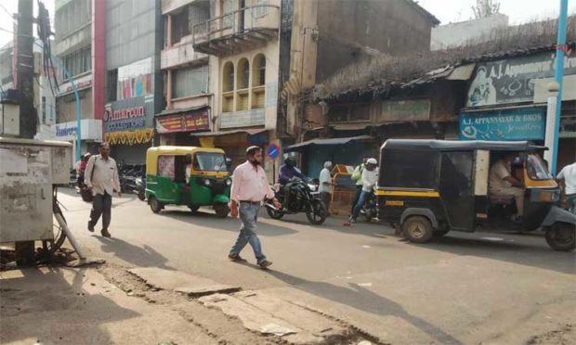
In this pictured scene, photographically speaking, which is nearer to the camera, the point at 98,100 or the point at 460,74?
the point at 460,74

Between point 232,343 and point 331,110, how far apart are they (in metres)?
16.6

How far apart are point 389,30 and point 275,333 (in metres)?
23.2

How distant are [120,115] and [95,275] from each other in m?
27.7

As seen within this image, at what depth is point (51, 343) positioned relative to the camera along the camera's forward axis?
3.70 metres

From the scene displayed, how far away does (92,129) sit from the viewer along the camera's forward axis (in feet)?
110

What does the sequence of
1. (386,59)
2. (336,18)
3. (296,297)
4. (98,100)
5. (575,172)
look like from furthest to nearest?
(98,100) > (336,18) > (386,59) > (575,172) > (296,297)

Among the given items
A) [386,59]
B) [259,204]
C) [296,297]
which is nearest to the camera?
[296,297]

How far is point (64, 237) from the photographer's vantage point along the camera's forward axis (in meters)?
6.76

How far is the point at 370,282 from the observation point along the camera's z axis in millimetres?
5840

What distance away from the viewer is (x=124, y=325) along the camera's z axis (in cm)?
412

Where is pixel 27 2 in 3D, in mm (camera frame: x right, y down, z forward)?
(-3480, -2277, 6461)

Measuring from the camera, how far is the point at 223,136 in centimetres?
2369

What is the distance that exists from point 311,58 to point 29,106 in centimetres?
1558

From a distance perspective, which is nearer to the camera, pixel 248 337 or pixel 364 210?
pixel 248 337

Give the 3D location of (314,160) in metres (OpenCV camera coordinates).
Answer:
(1.11, -0.49, 20.22)

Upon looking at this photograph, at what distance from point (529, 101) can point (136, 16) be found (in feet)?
80.5

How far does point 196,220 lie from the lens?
482 inches

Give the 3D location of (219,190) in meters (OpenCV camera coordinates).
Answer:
(-1.88, 0.50, 13.30)

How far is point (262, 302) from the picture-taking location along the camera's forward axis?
4.74 metres

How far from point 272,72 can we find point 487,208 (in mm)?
14218

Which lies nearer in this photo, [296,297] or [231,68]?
[296,297]

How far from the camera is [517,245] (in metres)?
9.12
